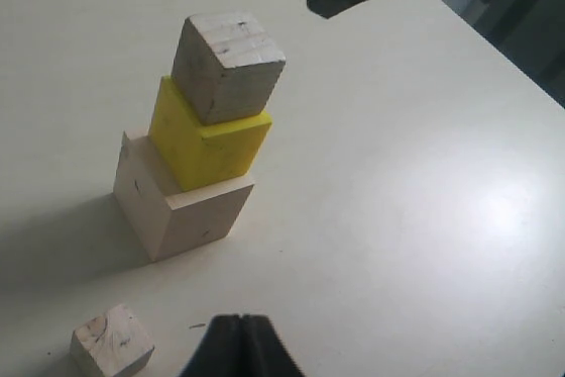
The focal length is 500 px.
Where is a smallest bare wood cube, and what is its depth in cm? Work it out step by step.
Position in the image: (112, 349)
Edge pixels: (81, 368), (142, 325)
Apparent span = √((142 - 81)² + (368 - 325)²) = 75 px
Physical span ≈ 5.0 cm
Distance = focal length × physical span / apparent span = 500 × 5.0 / 75 = 33.3 cm
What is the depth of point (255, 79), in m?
0.313
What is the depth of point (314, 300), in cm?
44.8
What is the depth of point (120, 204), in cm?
43.6
